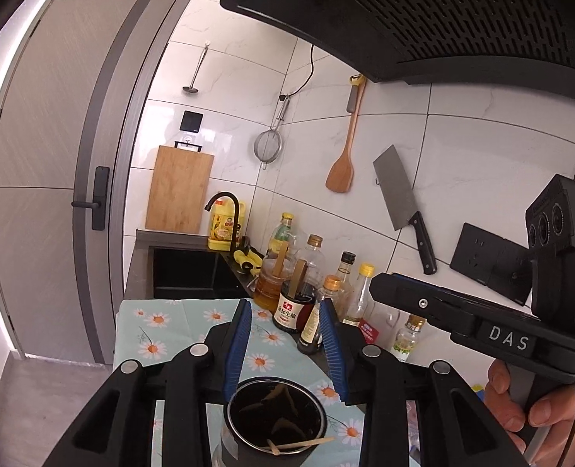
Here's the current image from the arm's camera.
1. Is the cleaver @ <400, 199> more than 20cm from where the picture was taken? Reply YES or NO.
YES.
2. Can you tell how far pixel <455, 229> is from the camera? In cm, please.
36.6
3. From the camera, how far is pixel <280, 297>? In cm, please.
59.7
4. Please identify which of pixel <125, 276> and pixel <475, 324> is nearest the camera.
pixel <475, 324>
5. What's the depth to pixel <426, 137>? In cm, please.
42.4
